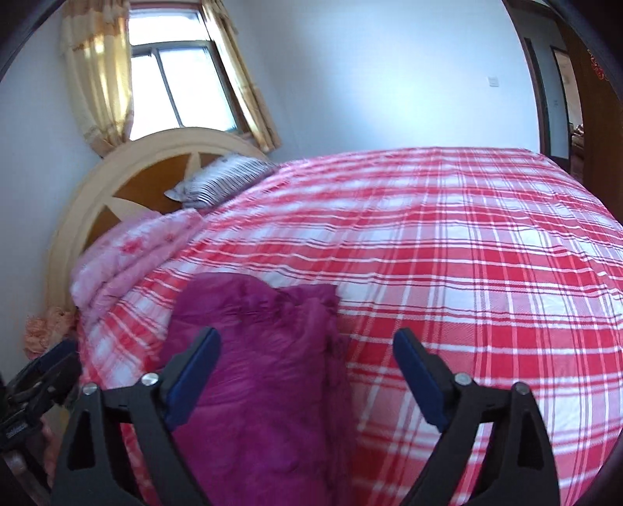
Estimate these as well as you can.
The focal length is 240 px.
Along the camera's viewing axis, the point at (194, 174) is 122.2 centimetres out.
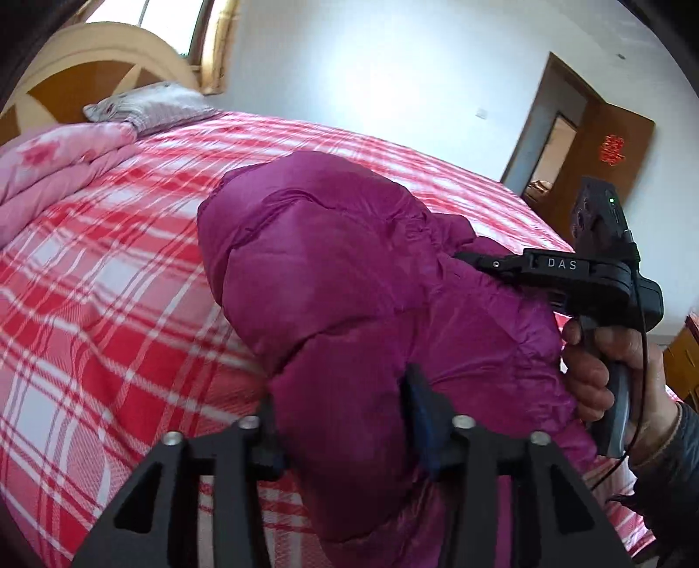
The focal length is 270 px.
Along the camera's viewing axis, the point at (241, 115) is 103.5 centimetres out.
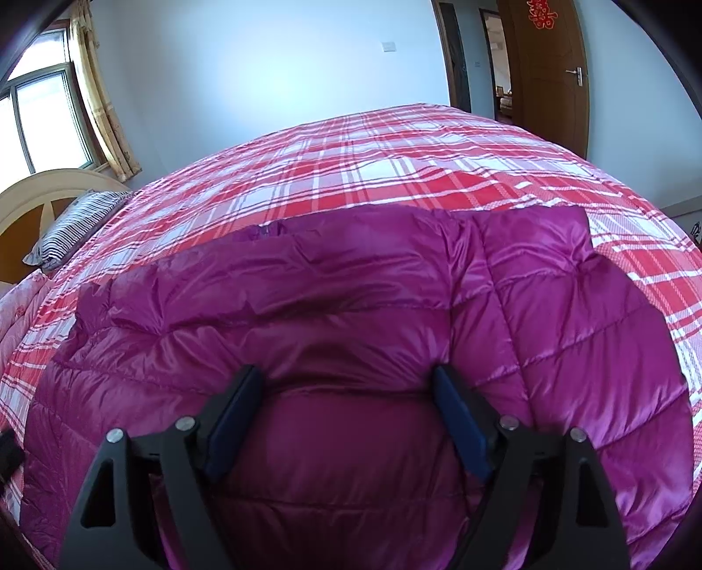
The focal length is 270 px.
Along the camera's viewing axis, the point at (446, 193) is 25.5 centimetres out.
